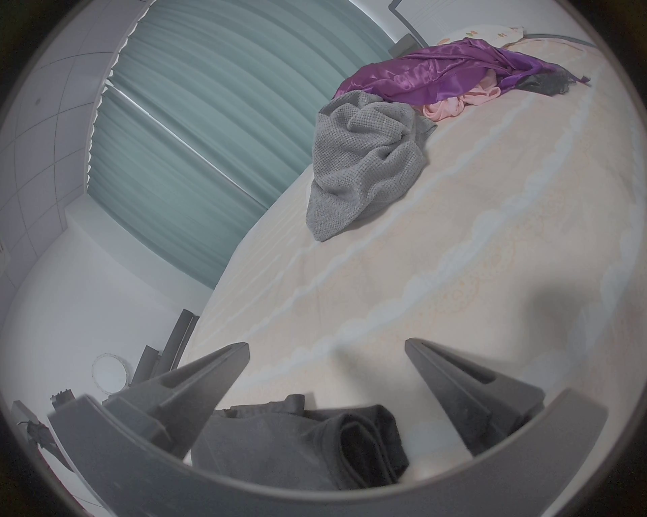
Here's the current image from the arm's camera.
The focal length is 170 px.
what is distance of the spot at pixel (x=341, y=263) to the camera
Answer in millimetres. Around 173 millimeters.
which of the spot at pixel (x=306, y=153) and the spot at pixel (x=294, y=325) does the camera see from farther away The spot at pixel (x=306, y=153).
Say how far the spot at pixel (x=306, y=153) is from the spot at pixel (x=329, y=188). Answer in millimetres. Around 1277 millimeters.
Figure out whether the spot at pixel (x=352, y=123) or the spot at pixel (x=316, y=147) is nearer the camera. The spot at pixel (x=352, y=123).
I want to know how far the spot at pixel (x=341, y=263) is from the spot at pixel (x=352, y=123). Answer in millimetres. Around 149 millimeters.
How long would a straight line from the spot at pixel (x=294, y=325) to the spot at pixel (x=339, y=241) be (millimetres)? Around 104 millimeters.
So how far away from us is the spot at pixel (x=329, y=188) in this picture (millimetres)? Around 194 millimeters.
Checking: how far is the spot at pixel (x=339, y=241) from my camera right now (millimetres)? Around 199 millimeters.
